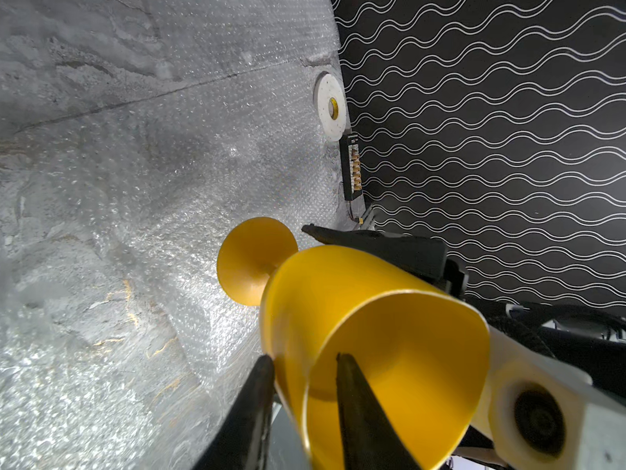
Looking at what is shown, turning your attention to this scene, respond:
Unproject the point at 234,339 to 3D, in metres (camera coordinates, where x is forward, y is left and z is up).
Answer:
(0.368, 0.110, -0.134)

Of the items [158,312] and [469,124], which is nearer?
[158,312]

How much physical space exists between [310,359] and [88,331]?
0.831 ft

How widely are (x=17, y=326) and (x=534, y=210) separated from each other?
2.636 feet

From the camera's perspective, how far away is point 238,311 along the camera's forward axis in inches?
14.64

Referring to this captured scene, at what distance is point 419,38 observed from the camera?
0.52 meters

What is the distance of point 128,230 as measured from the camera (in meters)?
0.25

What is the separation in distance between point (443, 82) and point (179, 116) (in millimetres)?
523

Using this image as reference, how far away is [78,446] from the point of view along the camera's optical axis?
233 millimetres

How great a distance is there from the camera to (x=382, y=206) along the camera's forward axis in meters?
0.76

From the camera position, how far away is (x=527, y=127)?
50.8 centimetres

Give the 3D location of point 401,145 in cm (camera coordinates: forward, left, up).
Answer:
(64.6, -21.8, 21.0)

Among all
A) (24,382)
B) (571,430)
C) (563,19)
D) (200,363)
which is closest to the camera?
(571,430)

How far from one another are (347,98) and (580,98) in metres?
0.44

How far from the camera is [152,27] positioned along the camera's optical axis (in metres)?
0.25

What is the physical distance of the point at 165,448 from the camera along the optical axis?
0.30 m

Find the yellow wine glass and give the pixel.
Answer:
(344, 293)

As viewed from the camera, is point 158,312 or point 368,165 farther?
point 368,165
